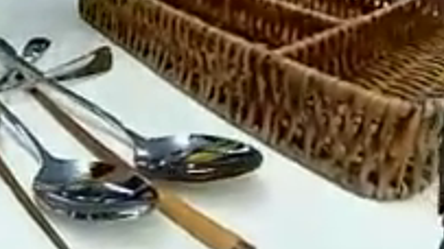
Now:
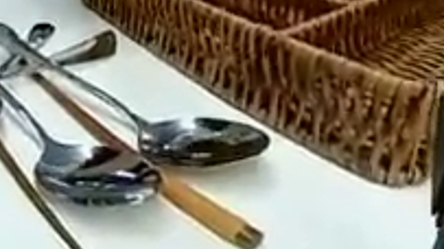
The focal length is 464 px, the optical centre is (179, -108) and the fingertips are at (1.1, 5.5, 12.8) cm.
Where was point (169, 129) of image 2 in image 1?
[164, 145]
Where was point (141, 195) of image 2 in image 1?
[137, 210]
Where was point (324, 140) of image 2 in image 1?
[315, 156]
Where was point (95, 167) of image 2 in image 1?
[91, 181]
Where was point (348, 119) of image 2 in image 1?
[339, 135]
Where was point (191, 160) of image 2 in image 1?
[186, 176]
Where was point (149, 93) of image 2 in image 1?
[145, 109]
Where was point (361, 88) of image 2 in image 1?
[352, 106]
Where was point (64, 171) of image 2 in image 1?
[62, 185]
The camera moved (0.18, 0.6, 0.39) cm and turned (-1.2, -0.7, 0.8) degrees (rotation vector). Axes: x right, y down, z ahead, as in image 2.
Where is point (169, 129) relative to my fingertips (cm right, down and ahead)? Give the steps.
In image 1: (164, 145)
Lens distortion: too large to triangulate
Depth: about 19.6 cm
Right of the camera: about -0.5 cm
Down from the camera: about 11.1 cm
Offset = (right, down, depth) - fingertips = (-0.5, 11.1, 19.6) - (1.1, 5.5, 12.8) = (-1.6, 5.6, 6.8) cm
Would the fingertips close on that exact spot? no
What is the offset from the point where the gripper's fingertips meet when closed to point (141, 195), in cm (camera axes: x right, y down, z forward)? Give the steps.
In image 1: (137, 210)
Lens distortion: too large to triangulate
Depth: about 14.9 cm
Right of the camera: about -1.5 cm
Down from the camera: about 11.6 cm
Offset = (right, down, depth) - fingertips = (-1.5, 11.6, 14.9) - (1.1, 5.5, 12.8) = (-2.6, 6.1, 2.1) cm
Would the fingertips close on that exact spot? no
